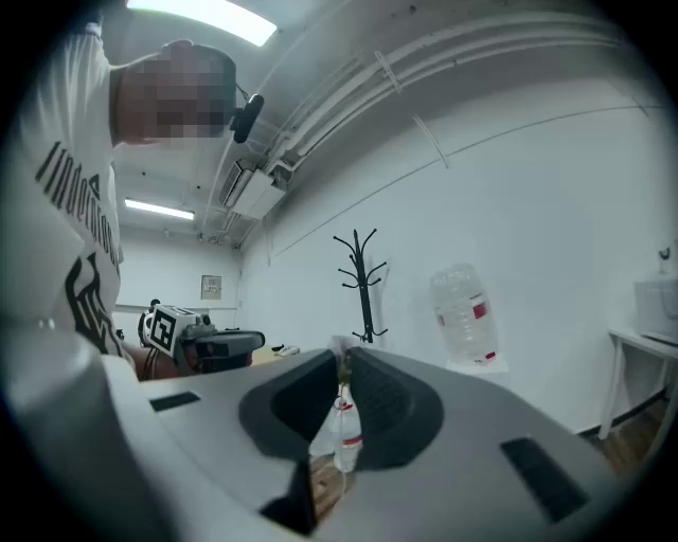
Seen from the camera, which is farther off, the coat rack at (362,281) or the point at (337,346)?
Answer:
coat rack
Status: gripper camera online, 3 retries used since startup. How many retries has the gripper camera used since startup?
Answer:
The gripper camera has used 3 retries since startup.
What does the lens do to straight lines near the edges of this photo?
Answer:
It bends them, like a fisheye
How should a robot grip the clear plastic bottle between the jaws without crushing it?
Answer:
Gently, with light, even pressure
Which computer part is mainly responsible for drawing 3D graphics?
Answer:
The graphics card (GPU)
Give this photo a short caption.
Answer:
Gripper's view of a white-walled room
